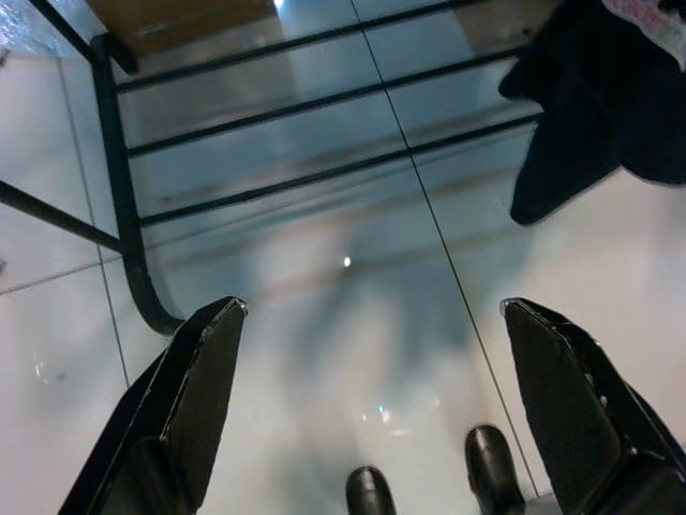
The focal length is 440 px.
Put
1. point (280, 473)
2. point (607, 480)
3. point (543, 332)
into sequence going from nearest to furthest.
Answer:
point (607, 480) < point (543, 332) < point (280, 473)

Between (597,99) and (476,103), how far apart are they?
47.3cm

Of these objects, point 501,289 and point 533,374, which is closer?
point 533,374

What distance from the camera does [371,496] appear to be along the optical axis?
2.106ft

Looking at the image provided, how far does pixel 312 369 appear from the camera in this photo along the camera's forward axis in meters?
0.692

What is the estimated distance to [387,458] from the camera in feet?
2.179

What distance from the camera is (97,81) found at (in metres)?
0.698

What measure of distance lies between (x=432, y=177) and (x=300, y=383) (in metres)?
0.407

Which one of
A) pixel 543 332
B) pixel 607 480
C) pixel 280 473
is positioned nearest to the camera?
pixel 607 480

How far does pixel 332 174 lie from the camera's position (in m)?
0.752

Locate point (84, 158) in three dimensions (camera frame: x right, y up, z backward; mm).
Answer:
(-464, 170, -766)

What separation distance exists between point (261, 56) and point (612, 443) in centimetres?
85.6

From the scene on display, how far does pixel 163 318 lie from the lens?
63.1 centimetres

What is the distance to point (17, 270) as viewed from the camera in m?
0.730

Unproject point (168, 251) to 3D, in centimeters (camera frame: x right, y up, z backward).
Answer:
(-29.8, 0.5, -73.1)

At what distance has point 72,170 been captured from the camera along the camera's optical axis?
763mm

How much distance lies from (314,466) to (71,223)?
0.476m

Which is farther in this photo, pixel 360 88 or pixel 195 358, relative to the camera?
pixel 360 88

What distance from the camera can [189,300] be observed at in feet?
2.348

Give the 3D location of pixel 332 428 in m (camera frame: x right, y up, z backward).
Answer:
(-0.022, -0.269, -0.673)

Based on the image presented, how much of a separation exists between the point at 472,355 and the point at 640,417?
0.657 metres

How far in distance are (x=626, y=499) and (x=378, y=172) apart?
0.709 m

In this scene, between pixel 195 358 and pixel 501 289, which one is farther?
pixel 501 289
